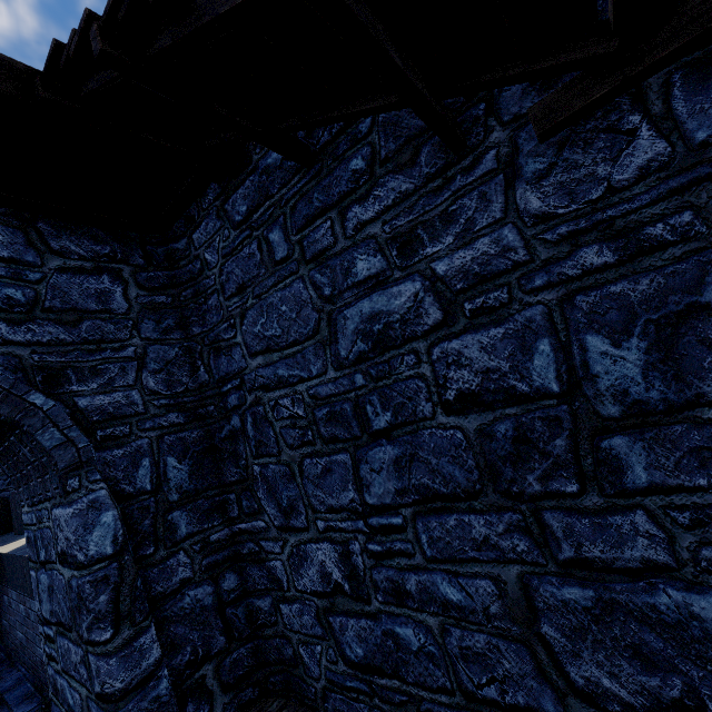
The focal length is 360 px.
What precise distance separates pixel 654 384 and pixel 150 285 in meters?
5.23

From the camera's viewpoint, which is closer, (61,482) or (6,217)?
(61,482)

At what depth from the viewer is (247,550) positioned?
4.32 meters

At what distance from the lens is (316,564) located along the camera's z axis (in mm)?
3703

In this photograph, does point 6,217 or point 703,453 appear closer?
point 703,453

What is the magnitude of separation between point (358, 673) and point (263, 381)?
305 centimetres

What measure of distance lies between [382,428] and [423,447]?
0.40 metres

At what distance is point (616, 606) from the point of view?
2.16 m

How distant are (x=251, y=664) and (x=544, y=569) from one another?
12.3 ft

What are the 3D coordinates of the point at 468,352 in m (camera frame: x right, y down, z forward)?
(0.83, -0.03, 2.61)

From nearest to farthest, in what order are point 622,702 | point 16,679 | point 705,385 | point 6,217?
point 705,385 < point 622,702 < point 6,217 < point 16,679

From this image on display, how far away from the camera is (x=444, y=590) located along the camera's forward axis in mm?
2848

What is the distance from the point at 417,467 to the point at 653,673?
1761 mm

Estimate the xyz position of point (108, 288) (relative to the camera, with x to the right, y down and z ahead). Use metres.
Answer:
(-2.97, -0.81, 4.27)

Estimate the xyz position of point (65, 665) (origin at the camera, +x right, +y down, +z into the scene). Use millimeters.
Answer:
(-3055, 3253, 3738)

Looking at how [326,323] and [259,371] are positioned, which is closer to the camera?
[326,323]

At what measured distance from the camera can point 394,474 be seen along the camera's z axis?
3061 mm

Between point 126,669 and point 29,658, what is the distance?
11.4ft

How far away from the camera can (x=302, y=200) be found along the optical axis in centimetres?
350

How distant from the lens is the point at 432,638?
2.94 metres

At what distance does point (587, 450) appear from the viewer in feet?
7.22

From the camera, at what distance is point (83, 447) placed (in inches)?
140

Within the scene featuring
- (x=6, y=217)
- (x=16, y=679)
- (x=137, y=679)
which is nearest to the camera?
(x=137, y=679)
